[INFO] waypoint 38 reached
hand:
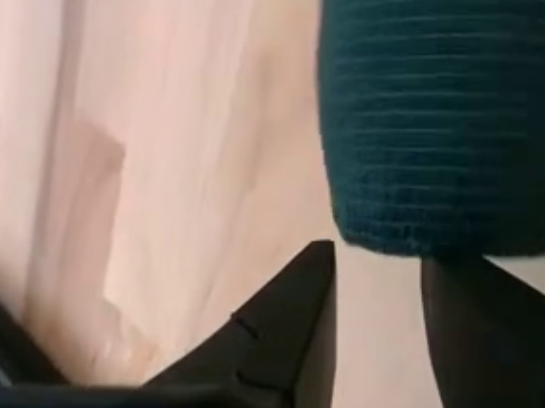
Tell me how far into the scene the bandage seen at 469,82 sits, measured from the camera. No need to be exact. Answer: Roughly 4 inches
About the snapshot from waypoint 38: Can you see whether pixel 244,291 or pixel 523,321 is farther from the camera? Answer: Pixel 244,291
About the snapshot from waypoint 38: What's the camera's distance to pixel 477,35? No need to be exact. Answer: Roughly 3 inches
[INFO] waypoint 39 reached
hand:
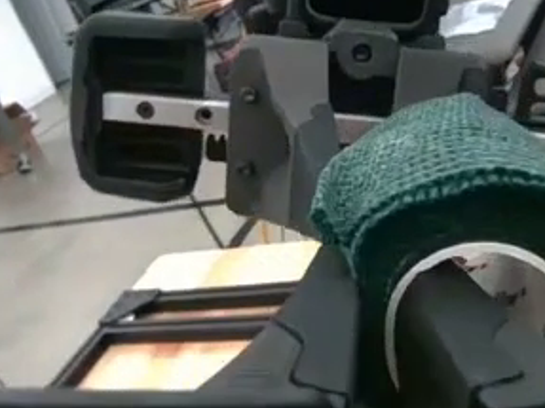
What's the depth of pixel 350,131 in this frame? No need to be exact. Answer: Roughly 8 inches
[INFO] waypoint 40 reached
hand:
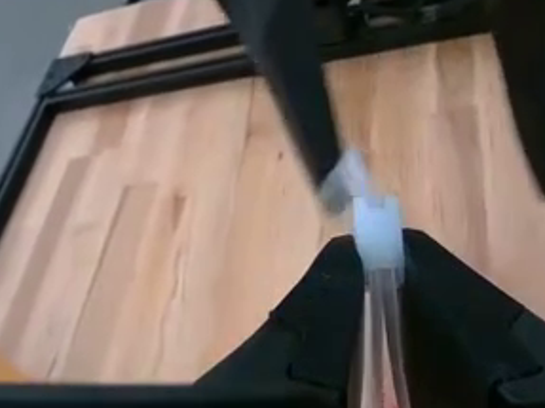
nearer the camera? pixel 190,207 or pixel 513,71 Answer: Pixel 513,71
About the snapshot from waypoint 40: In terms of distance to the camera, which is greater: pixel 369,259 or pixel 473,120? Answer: Pixel 473,120
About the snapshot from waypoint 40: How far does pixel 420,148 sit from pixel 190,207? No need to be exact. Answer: Roughly 9 inches
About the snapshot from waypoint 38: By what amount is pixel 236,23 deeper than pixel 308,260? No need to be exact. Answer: Roughly 3 inches
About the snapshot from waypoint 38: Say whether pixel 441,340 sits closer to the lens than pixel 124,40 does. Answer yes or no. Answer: Yes
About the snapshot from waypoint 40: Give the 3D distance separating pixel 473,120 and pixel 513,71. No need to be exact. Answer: Roughly 16 inches
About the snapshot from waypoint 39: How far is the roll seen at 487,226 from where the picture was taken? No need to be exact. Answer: Roughly 3 inches
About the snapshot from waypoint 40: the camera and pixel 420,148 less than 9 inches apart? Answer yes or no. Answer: No
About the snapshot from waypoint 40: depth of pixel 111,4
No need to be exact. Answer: Roughly 105 inches
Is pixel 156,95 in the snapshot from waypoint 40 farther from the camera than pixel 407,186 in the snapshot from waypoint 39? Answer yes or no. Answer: Yes
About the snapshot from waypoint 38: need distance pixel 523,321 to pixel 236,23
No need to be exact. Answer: Roughly 5 inches
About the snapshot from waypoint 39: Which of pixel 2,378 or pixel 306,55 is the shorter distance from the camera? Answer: Pixel 306,55
